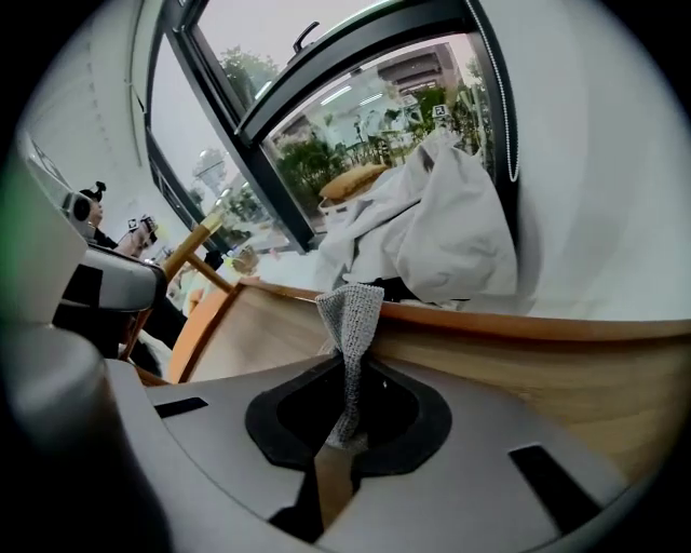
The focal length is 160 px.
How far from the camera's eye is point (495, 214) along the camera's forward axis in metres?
0.170

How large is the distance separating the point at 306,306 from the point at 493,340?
0.535 ft

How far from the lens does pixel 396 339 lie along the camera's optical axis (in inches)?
4.17

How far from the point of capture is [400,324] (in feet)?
0.362

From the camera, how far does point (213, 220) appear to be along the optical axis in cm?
23.3

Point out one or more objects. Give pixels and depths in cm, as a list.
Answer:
- small grey knitted cloth (350,315): 9.9 cm

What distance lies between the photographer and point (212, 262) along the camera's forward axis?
1.855 meters

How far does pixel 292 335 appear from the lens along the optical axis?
0.500 ft

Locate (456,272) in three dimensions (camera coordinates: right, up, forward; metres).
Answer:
(0.154, 0.004, 0.219)

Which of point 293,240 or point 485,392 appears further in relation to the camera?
point 293,240

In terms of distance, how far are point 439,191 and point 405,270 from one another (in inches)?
5.48

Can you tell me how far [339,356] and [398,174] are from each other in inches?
18.99

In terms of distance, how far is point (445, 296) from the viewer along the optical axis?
25.6cm

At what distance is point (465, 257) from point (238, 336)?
340 millimetres

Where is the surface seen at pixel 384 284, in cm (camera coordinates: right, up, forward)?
(7.2, -2.0, 35.6)

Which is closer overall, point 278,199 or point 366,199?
point 366,199

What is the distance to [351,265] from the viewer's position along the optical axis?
19.74 inches

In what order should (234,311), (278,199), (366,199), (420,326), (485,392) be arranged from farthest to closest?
(278,199)
(366,199)
(234,311)
(420,326)
(485,392)
